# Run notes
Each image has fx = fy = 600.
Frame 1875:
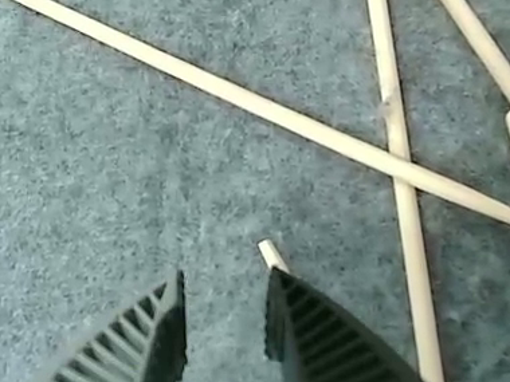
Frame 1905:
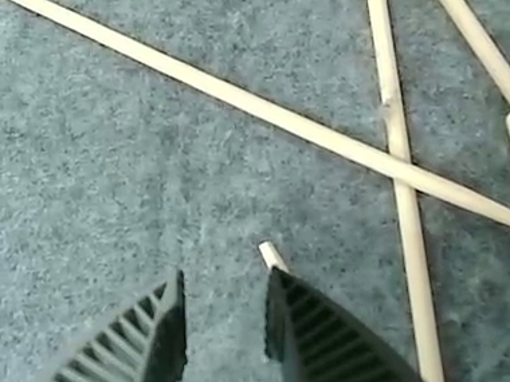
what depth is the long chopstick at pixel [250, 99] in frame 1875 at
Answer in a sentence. It's 18.5 centimeters away.
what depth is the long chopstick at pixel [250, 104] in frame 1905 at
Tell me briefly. 18.6 centimeters, roughly.
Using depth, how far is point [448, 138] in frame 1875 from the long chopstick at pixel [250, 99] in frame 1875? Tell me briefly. Estimated: 5.9 centimeters.
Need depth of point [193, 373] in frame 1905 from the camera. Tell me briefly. About 17.4 centimeters.
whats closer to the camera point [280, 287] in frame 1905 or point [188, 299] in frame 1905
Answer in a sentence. Pretty sure it's point [280, 287] in frame 1905.
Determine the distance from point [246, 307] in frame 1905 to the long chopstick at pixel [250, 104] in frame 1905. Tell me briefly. Roughly 6.1 centimeters.
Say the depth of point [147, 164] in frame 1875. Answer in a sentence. Its depth is about 19.2 centimeters.
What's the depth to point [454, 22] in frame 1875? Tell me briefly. About 18.4 centimeters from the camera.
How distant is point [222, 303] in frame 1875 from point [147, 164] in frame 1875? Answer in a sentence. That's roughly 5.0 centimeters.
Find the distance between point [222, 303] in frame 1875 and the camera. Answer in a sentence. It's 17.7 centimeters away.
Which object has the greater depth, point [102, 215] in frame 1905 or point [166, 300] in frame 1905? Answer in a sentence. That's point [102, 215] in frame 1905.
